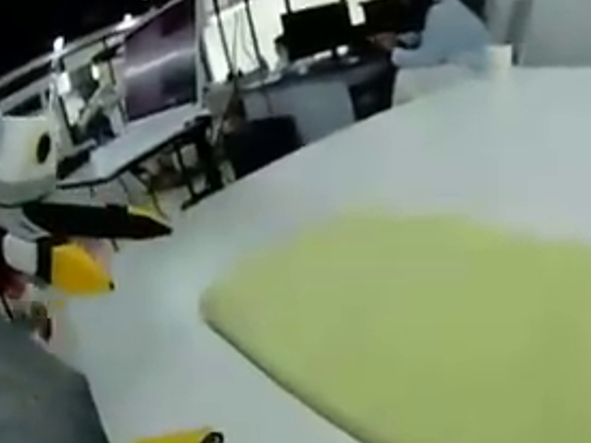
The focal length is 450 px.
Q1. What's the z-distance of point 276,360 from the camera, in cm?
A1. 32.3 centimetres.

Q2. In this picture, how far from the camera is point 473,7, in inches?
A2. 91.7 inches.

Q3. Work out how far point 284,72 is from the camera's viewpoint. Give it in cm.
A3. 289.4 centimetres.

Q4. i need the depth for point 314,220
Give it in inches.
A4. 21.1 inches.

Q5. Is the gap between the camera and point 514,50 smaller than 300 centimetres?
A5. Yes.

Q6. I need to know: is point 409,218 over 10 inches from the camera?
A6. Yes.

